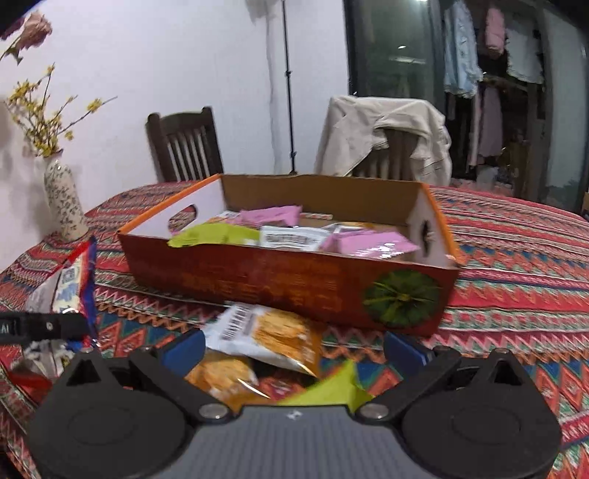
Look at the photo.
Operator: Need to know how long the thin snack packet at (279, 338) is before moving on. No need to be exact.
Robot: roughly 81mm
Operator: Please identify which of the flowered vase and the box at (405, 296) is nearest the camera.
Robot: the box
